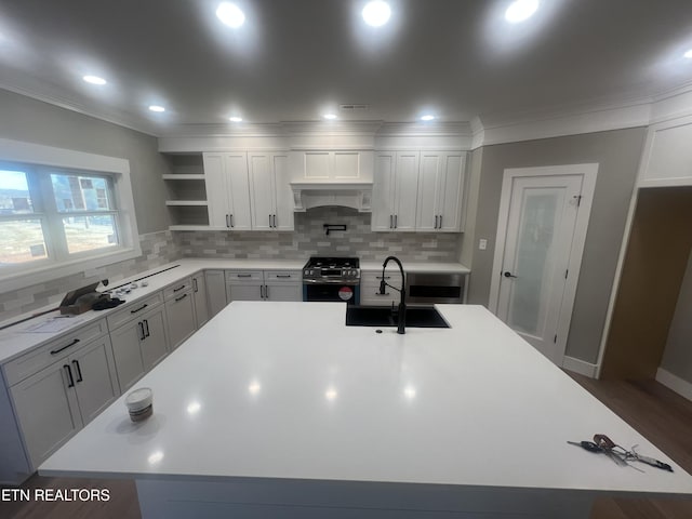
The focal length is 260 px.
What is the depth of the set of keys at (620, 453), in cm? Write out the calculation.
Edge pixels: (567, 442), (673, 471)
True size ~ 35.9 cm
Size in pixels = sqrt((673 - 567)**2 + (471 - 442)**2) = 110 px
Distance = focal length * true size / size in pixels = 260 * 35.9 / 110 = 84.9 cm
